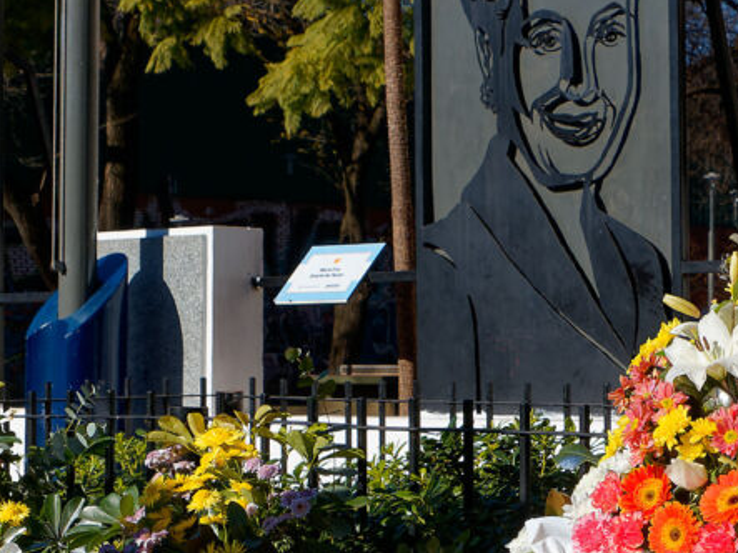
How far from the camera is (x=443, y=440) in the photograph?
7.54 metres

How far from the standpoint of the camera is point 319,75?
22.0 m

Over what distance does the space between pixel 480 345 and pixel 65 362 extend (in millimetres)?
3098

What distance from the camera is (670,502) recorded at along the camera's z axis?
17.0 ft

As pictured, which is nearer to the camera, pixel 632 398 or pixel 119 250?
pixel 632 398

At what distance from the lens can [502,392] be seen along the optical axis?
11453mm

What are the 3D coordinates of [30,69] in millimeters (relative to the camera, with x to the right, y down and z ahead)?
(-4103, -2521, 25045)

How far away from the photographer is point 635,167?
10672 millimetres

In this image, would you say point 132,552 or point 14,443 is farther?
point 14,443

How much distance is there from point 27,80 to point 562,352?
18.2 meters

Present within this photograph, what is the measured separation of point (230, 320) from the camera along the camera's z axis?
1331 cm

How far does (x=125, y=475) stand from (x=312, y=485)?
85cm

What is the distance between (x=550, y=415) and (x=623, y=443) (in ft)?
19.0

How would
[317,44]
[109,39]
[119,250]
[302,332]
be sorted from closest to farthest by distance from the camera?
[119,250] → [317,44] → [109,39] → [302,332]

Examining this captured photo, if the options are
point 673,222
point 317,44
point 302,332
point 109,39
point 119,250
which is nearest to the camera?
point 673,222

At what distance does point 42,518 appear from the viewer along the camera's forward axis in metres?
6.44

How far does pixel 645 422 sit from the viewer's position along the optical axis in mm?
5306

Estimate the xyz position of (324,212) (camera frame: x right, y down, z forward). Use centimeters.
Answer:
(-85, -122, 3873)

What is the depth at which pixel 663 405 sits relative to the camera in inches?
207

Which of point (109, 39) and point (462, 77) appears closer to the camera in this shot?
point (462, 77)

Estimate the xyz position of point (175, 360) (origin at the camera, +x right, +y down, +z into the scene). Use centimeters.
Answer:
(-127, 56, 1345)

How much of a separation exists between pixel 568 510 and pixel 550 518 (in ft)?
0.21

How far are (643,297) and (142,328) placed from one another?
4.25 metres
